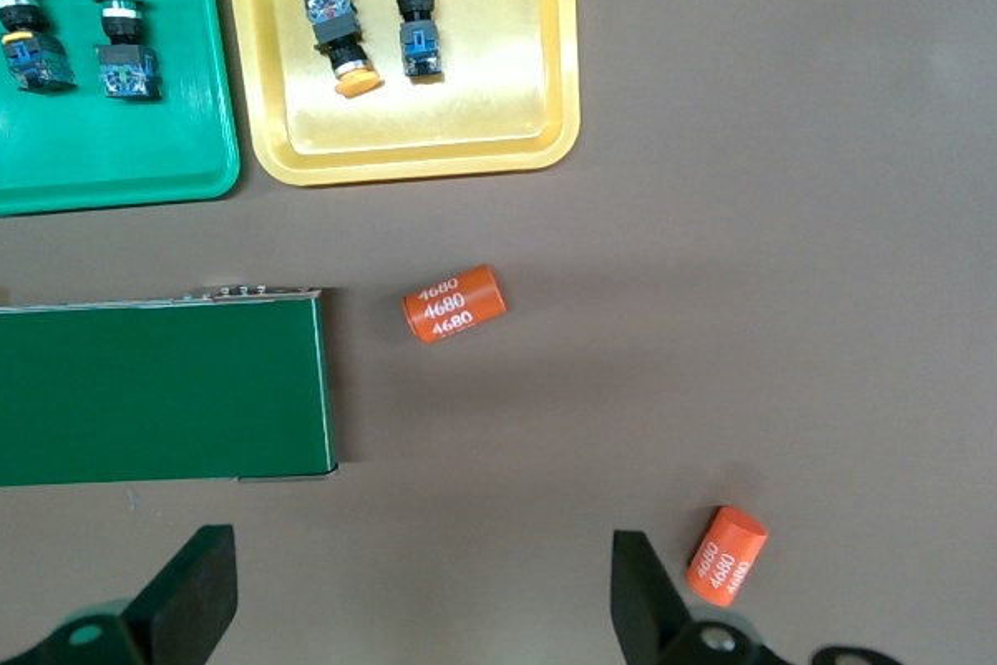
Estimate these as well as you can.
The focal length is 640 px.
Are the gripper and the orange cylinder at [465, 300] aligned to within 1 cm? Answer yes or no.
Answer:
no
Could you estimate how far the yellow tray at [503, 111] is from the fingertips of the gripper (cm)?
Answer:
43.9 cm
fingertips to the orange cylinder at [465, 300], forward component along the gripper's axis only (cm)?
Answer:
37.8 cm
